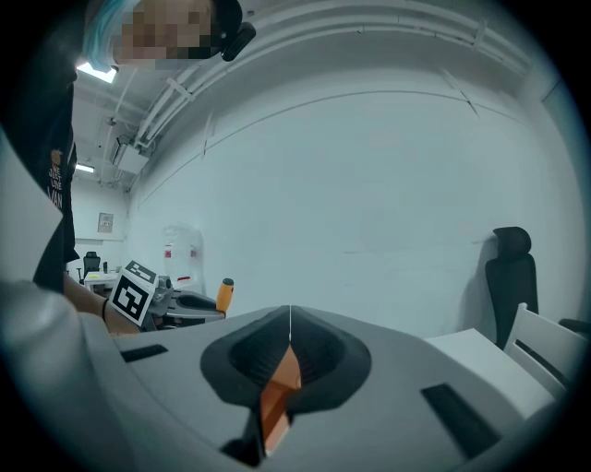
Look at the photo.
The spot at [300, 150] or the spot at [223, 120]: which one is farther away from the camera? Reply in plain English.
I'd go with the spot at [223, 120].

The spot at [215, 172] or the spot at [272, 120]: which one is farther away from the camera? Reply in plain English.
I'd go with the spot at [215, 172].

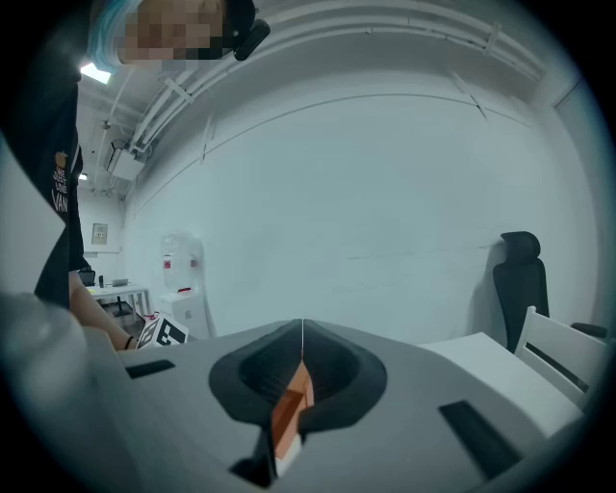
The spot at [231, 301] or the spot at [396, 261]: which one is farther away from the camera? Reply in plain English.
I'd go with the spot at [231, 301].

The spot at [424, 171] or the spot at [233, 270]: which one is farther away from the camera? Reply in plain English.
I'd go with the spot at [233, 270].

